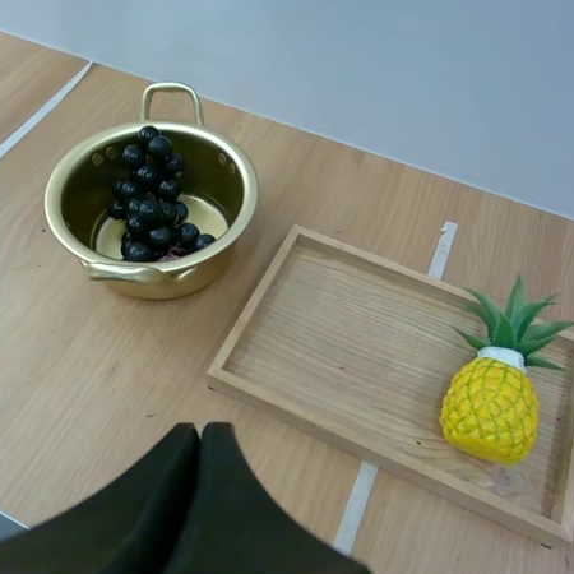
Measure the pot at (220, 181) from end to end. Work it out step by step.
Physical size ≈ 15.9 cm
Opposite edges: (99, 133), (217, 277)
Size in the image = √((217 - 99)² + (277 - 133)²) = 186 px
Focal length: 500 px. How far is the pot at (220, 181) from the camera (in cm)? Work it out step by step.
Distance from the camera = focal length × physical size / size in the image = 500 × 15.9 / 186 = 42.7 cm
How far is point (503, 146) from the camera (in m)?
0.46
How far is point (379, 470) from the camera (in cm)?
35.2
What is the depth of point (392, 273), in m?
0.42
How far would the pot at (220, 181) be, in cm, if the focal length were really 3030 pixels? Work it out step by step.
Distance from the camera = focal length × physical size / size in the image = 3030 × 15.9 / 186 = 259.0 cm
